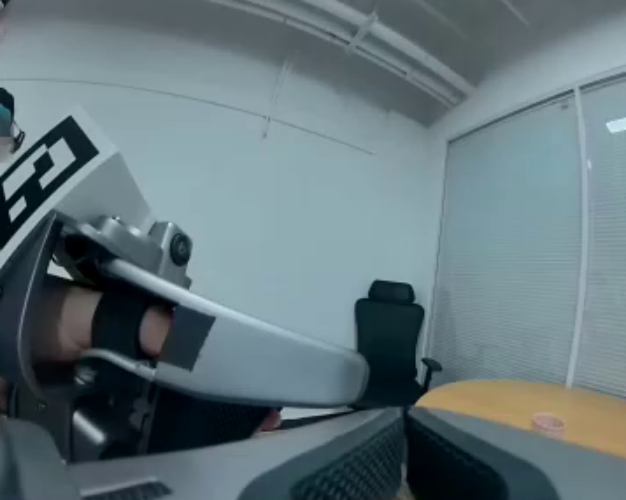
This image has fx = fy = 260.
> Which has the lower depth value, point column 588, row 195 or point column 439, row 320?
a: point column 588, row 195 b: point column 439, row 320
a
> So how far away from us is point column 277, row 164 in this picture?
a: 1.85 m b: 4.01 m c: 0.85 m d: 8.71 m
a
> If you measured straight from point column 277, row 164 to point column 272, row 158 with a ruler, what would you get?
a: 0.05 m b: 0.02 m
a
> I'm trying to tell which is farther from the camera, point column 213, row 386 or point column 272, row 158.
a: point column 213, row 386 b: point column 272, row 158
b
